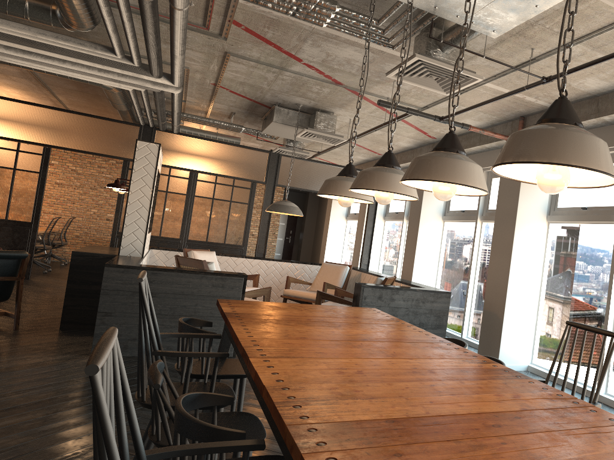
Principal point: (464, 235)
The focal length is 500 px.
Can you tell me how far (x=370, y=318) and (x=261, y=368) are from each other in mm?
1549

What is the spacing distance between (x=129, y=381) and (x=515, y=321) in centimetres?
384

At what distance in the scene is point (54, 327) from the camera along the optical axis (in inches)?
207

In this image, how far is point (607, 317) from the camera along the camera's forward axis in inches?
201

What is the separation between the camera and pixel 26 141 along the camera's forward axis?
24.0ft

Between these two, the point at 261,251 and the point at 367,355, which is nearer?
the point at 367,355

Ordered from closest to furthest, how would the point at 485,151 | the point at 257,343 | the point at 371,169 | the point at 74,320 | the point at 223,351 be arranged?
the point at 257,343, the point at 371,169, the point at 223,351, the point at 74,320, the point at 485,151

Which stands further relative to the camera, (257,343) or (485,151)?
(485,151)

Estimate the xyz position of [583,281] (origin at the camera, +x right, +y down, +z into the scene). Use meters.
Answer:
(1.33, 0.52, 5.60)

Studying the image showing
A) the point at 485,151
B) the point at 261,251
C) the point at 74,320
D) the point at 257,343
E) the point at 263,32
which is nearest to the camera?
the point at 257,343

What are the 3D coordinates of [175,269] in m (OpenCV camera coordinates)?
(-2.73, 0.33, 4.70)

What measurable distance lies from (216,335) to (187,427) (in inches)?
51.4

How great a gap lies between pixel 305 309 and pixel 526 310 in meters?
3.23

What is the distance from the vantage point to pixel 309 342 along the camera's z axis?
2.39m

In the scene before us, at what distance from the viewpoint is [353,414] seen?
1.48 meters

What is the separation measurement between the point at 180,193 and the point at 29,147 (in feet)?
7.39

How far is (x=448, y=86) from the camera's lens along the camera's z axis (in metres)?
4.26

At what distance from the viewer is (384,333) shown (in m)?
2.89

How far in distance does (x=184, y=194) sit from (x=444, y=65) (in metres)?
7.46

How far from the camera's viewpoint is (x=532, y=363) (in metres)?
6.15

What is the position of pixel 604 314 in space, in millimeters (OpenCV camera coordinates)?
(1473, 839, 5282)

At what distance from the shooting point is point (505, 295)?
19.4ft

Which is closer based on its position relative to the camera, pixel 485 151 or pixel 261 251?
pixel 485 151
